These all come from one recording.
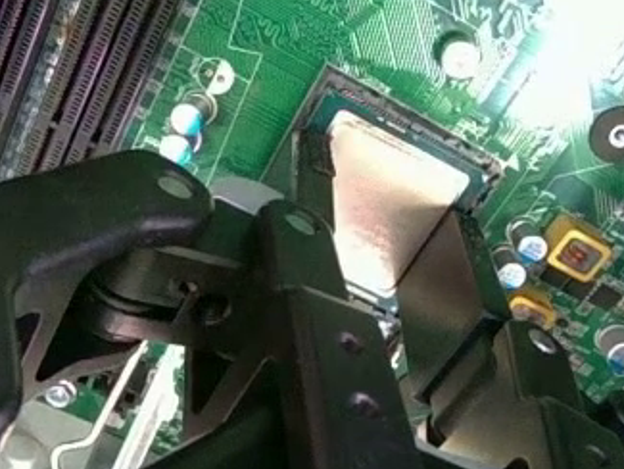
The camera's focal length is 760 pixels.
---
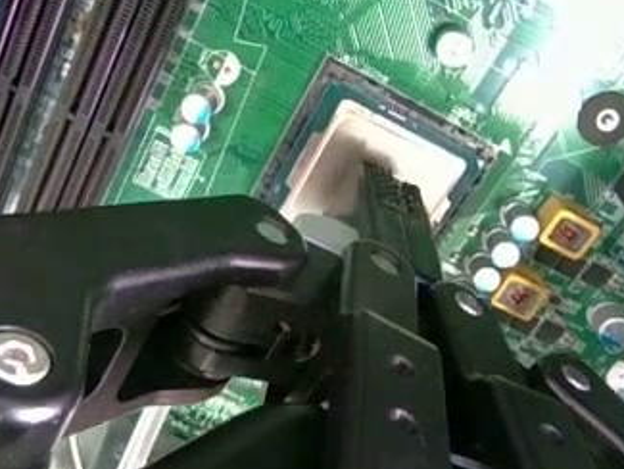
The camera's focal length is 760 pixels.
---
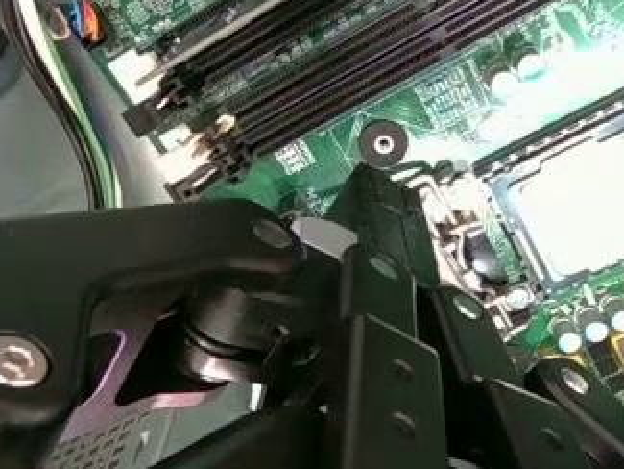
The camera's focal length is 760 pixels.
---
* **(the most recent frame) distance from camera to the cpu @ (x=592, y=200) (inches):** 7.2
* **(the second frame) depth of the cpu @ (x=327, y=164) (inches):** 6.4
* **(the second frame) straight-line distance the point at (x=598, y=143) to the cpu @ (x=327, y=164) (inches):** 2.3
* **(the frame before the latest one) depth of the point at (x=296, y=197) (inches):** 6.5
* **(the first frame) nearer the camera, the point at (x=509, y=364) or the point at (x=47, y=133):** point at (x=509, y=364)
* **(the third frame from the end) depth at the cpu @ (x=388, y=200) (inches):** 6.1
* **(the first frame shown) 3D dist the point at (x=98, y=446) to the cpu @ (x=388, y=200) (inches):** 3.9
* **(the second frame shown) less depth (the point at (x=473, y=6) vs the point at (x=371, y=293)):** point at (x=371, y=293)
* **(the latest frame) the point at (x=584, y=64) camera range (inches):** 6.9
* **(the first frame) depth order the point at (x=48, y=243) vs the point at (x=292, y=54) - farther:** point at (x=292, y=54)
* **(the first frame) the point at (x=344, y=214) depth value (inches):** 6.1
